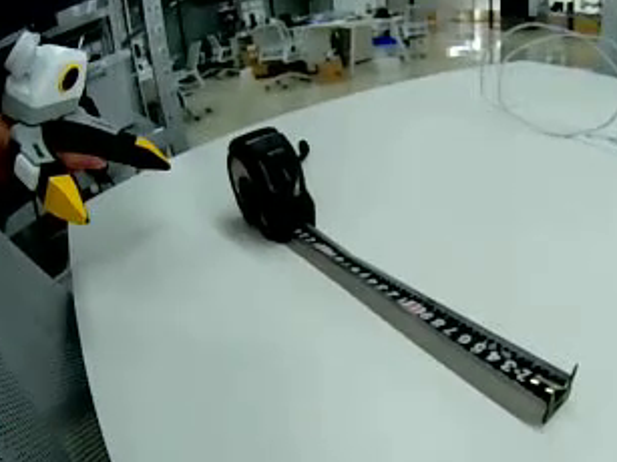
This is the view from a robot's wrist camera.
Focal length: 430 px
(1) What depth does the camera see point <216, 344> at? (Unit: m)
Solution: 0.26
(2) Which one's nearer, point <143, 75> or point <274, 31>?
Solution: point <143, 75>
(3) How far is point <161, 137> from where the picture was taken? (Unit: m)
Solution: 1.11
(4) Say how far point <274, 31> is from point <161, 137>. (Unit: m)
Solution: 4.07
